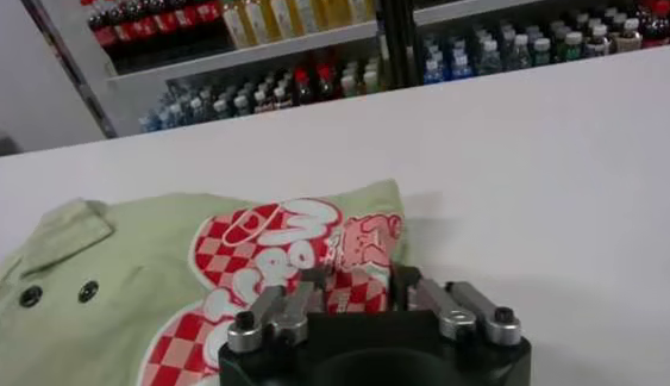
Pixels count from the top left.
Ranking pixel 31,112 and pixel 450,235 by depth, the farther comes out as pixel 31,112.
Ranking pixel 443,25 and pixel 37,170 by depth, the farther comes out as pixel 443,25.
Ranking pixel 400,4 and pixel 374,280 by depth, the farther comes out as pixel 400,4.
